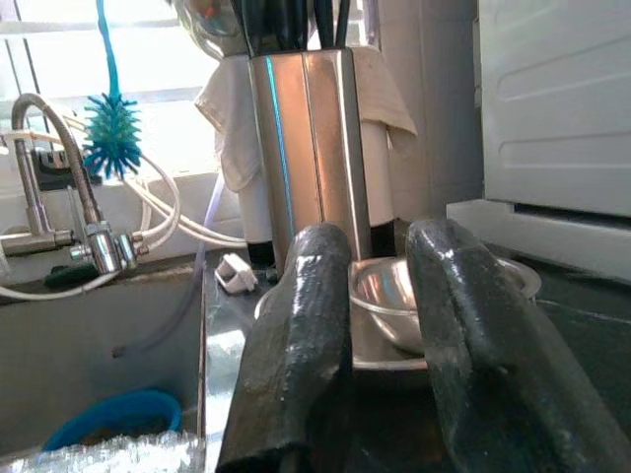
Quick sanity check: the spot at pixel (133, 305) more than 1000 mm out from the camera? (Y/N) N
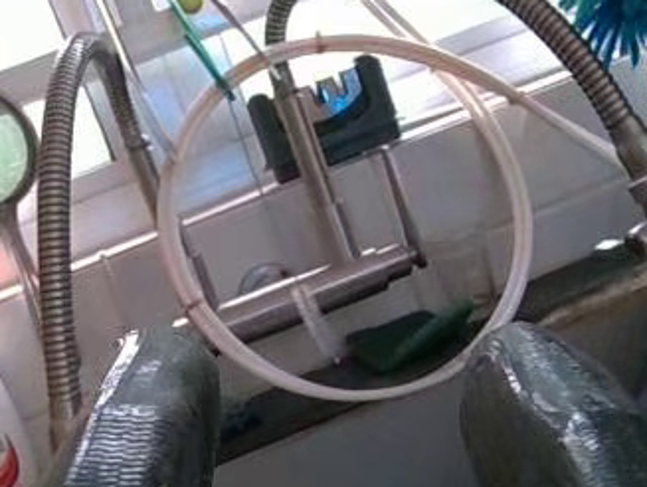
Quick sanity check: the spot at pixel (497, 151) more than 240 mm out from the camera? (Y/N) Y
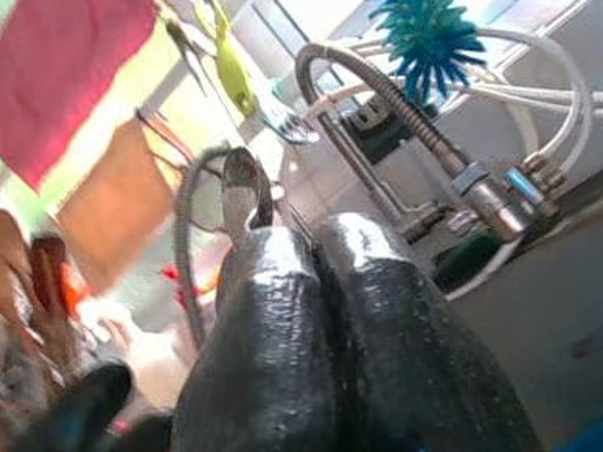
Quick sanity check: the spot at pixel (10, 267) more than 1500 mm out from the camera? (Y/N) N
